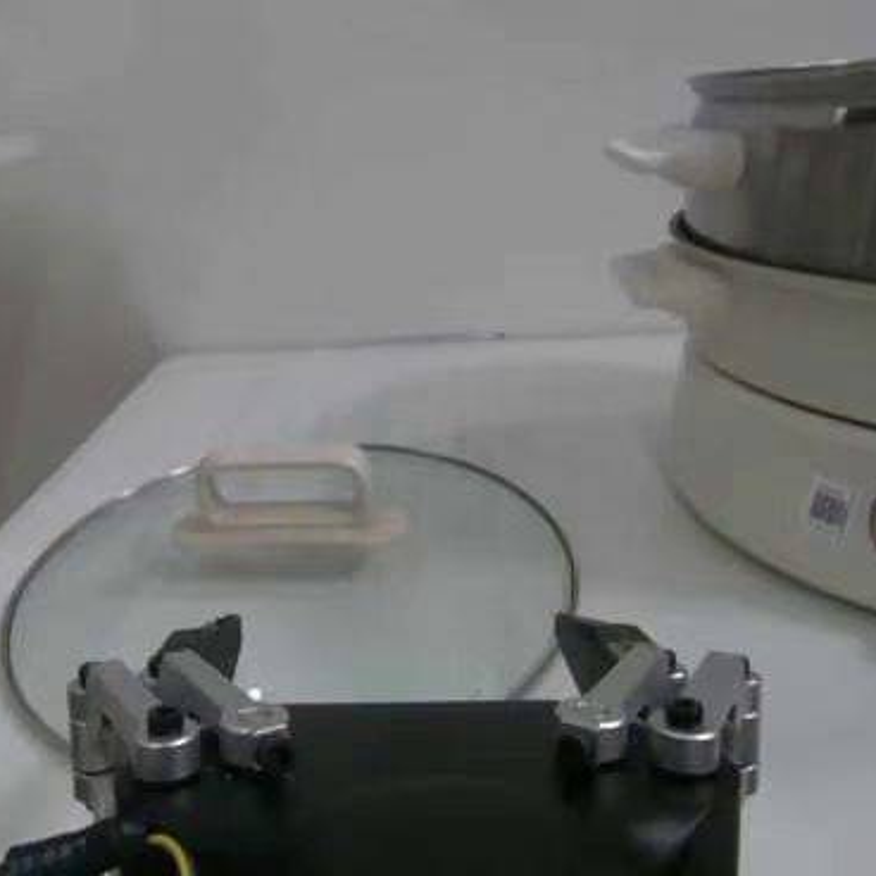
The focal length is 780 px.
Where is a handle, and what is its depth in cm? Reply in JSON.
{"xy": [693, 155], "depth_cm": 33.7}
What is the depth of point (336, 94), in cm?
64.8
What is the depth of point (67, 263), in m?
0.717
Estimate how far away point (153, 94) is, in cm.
65.7
